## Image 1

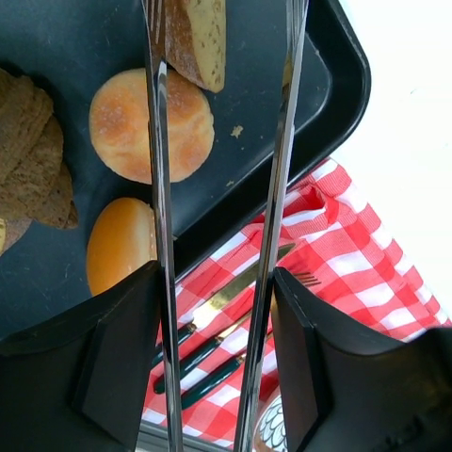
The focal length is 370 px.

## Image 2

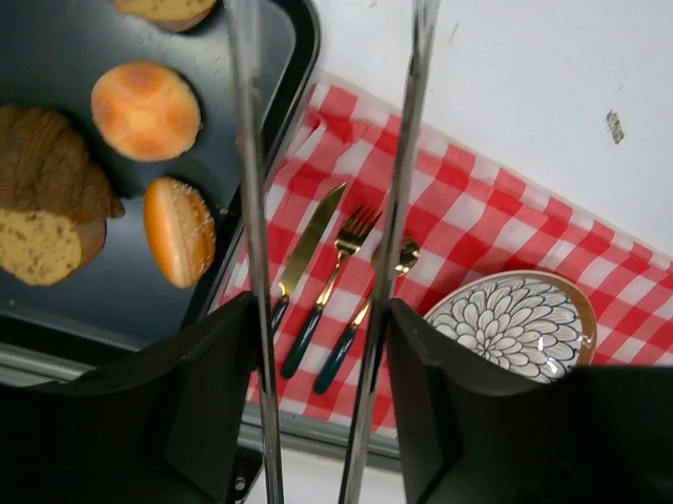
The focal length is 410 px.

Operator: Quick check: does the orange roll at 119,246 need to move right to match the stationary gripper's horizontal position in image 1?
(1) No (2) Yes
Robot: 2
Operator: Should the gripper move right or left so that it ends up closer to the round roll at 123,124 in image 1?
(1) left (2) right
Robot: 1
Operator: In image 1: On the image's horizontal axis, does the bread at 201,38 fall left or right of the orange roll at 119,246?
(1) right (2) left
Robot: 1
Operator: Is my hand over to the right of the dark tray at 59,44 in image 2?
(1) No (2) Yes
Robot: 2
